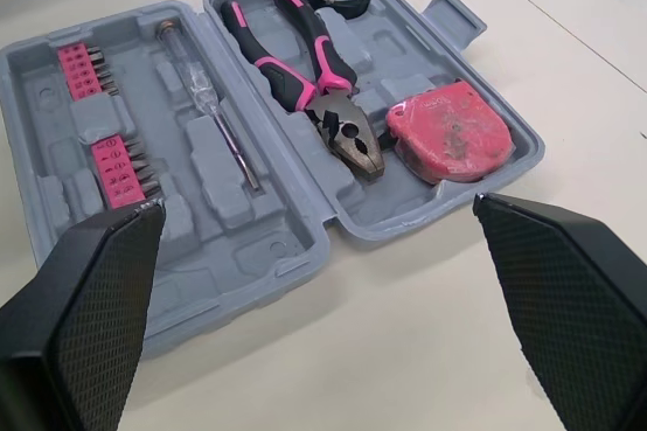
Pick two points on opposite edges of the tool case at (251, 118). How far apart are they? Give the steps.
True size: about 26.4 cm
Endpoints: (28, 228), (471, 11)
Size in the image = sqrt((471 - 28)^2 + (228 - 11)^2) = 493 px
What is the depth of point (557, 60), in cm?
31.1
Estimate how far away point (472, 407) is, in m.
0.19
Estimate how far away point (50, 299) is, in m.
0.06
